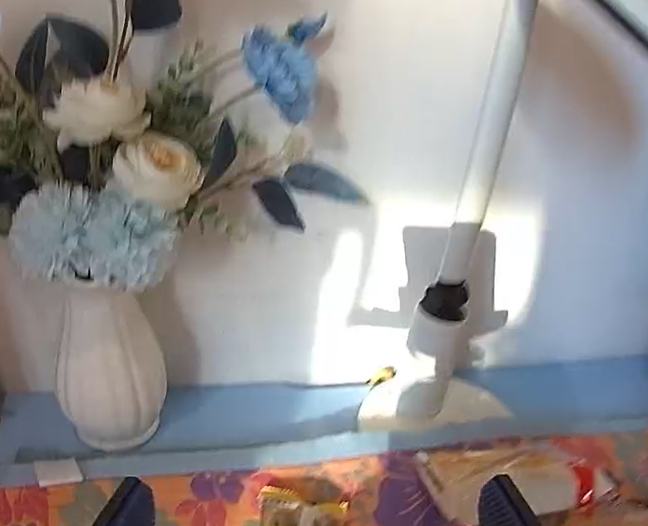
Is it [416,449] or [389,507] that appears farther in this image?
[416,449]

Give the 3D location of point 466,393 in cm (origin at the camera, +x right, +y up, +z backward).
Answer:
(13.6, -12.0, -46.5)

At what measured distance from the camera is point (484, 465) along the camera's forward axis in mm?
323

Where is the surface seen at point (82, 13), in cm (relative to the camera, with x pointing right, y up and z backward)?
(-15.6, 17.4, -28.9)

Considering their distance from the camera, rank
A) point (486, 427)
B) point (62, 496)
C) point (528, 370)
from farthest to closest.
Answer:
point (528, 370) > point (486, 427) > point (62, 496)

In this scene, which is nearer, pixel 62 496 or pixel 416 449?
pixel 62 496

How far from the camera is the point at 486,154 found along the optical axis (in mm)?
341

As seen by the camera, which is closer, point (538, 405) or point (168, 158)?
point (168, 158)

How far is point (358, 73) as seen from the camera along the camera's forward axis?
0.37 metres

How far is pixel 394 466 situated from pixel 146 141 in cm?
28.3

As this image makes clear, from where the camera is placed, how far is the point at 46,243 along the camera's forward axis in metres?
0.27

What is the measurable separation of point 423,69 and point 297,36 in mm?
108

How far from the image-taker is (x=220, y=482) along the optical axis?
1.119 ft

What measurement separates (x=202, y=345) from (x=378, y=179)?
20.5 centimetres

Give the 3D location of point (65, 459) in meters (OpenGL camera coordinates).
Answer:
(-0.196, -0.142, -0.332)

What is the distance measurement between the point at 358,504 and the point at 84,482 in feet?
0.66

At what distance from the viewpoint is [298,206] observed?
405 millimetres

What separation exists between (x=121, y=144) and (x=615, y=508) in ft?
1.40

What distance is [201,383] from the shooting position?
0.46 metres

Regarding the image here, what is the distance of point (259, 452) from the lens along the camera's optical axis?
0.37m

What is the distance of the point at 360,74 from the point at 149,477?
334 mm

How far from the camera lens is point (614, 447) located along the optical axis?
1.374 feet

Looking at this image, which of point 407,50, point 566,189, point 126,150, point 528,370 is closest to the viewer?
point 126,150
